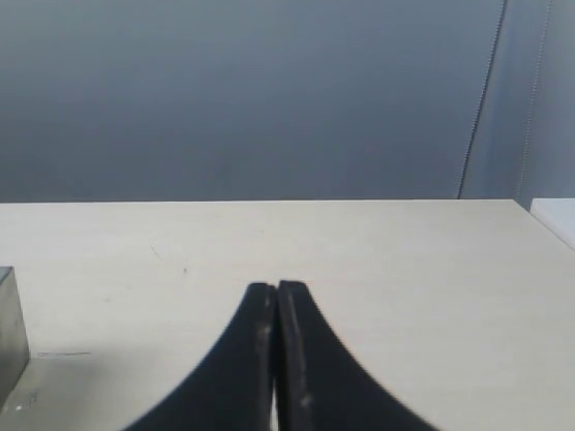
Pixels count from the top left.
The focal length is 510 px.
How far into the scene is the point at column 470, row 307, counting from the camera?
approximately 49.4 cm
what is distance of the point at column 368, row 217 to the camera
approximately 65.8 cm
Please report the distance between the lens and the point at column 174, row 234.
approximately 61.4 cm
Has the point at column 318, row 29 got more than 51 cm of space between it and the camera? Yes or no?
yes
